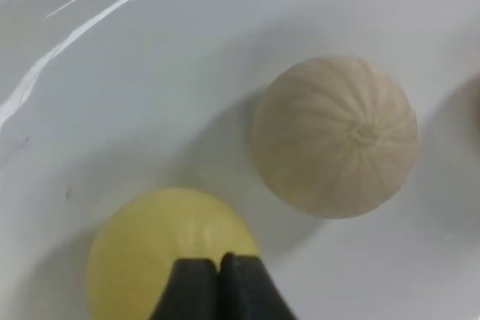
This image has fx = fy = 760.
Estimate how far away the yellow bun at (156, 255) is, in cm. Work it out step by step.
Physical size ≈ 5.0 cm
Opposite edges: (89, 307), (226, 204)
Size in the image = √((226 - 89)² + (307 - 204)²) = 171 px
Depth = focal length × physical size / size in the image = 760 × 5.0 / 171 = 22.2 cm
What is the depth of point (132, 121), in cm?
24.7
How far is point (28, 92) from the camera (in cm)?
23.7
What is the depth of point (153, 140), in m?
0.249
